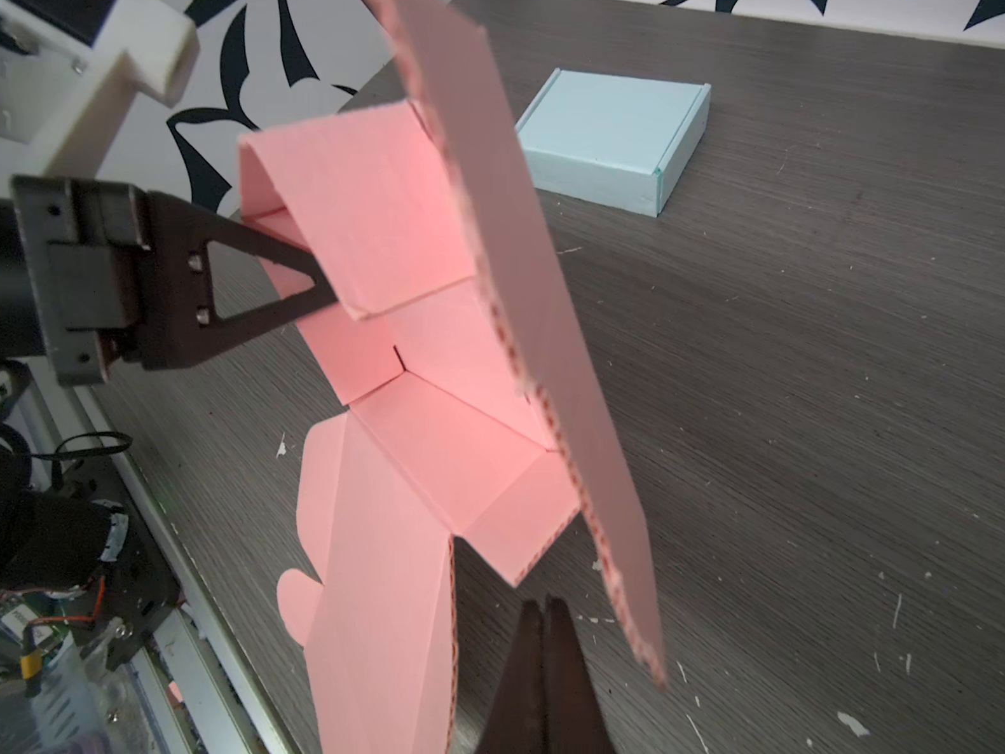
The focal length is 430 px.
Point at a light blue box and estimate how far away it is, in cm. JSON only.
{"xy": [611, 132], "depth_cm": 36.4}
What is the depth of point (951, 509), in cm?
23.2
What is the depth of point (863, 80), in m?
0.376
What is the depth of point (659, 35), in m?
0.476
